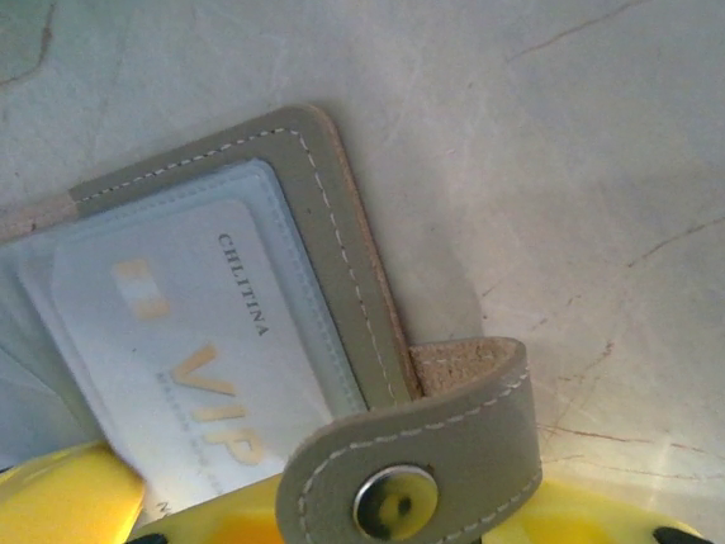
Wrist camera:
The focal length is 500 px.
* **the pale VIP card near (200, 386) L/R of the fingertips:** Left
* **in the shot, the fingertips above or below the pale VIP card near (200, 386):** Below
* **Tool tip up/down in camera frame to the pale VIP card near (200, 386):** Up
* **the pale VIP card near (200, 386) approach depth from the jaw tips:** 0.009 meters
